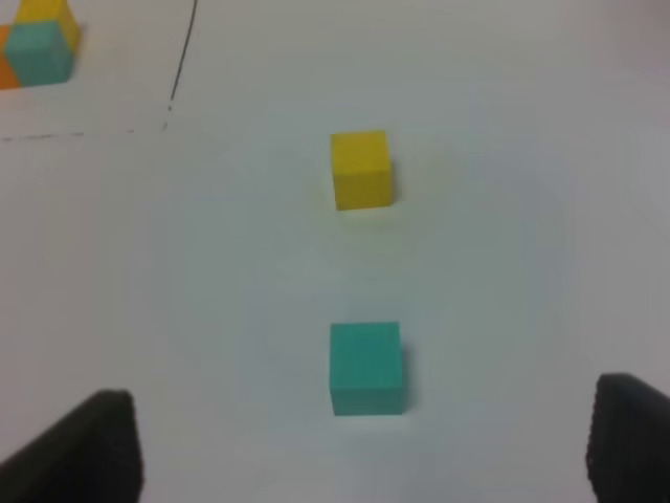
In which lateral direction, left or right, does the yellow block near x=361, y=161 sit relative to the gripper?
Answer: The yellow block near x=361, y=161 lies to the gripper's right.
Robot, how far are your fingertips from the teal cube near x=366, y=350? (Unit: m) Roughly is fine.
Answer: From the end effector fingertips to the teal cube near x=366, y=350 it is 0.21 meters.
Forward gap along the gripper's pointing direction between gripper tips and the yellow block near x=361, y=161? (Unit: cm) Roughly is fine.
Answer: For the fingertips to be even with the yellow block near x=361, y=161, the arm must advance 30 centimeters.
